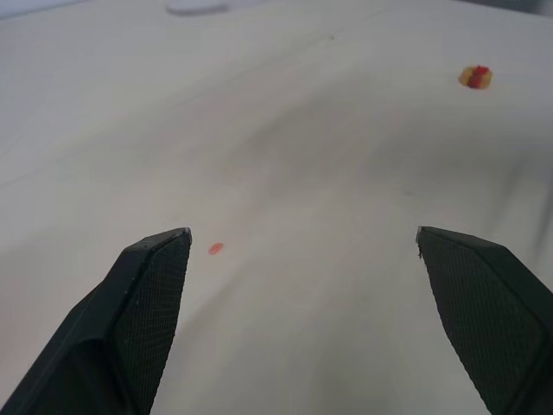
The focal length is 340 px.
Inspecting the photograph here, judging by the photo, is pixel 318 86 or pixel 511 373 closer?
pixel 511 373

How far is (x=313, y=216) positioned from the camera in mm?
228

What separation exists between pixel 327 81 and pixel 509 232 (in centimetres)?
23.3

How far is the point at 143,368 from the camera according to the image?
68 mm

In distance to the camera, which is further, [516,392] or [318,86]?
[318,86]

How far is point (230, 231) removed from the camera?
0.724 ft

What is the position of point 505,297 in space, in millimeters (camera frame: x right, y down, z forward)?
(44, 17, 65)

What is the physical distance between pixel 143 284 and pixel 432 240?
7.5 cm

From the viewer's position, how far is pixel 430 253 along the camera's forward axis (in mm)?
96

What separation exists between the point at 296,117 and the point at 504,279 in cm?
27.0

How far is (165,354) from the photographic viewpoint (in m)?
0.079

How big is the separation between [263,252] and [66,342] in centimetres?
15.3

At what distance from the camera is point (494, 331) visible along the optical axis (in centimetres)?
6.8

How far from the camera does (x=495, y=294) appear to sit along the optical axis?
0.068m

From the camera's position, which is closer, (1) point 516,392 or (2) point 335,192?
(1) point 516,392

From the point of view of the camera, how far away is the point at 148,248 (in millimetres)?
77

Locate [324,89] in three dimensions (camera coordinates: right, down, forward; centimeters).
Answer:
(5.0, -12.4, 35.3)

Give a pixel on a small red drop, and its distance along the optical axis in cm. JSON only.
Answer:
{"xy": [215, 250], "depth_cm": 20.9}
